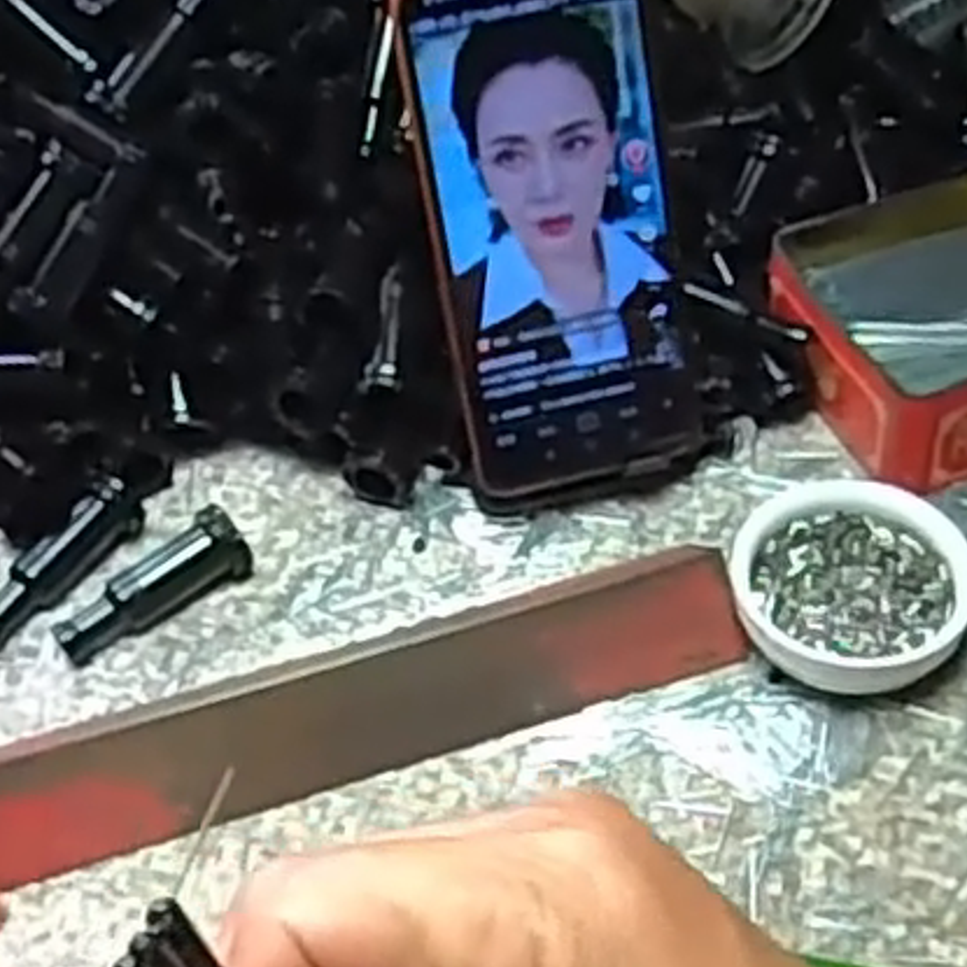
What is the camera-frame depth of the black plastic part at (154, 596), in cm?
48.6
